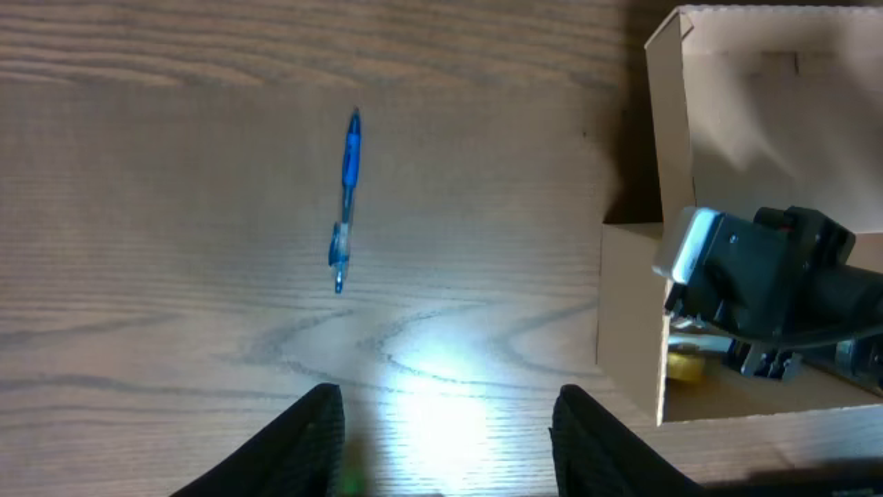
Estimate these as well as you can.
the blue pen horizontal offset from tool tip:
Left by 8.6 cm.
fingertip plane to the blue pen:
25.8 cm.
